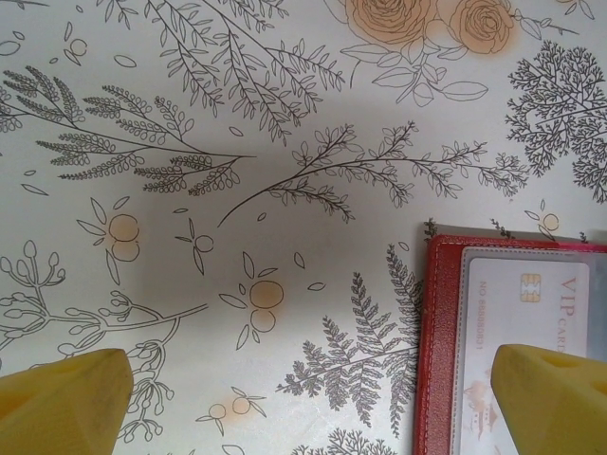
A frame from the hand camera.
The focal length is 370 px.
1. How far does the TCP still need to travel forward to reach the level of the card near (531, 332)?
Around 4.6 cm to go.
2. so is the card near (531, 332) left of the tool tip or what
no
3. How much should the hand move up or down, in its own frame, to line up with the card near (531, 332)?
Move the gripper 3.1 cm down.
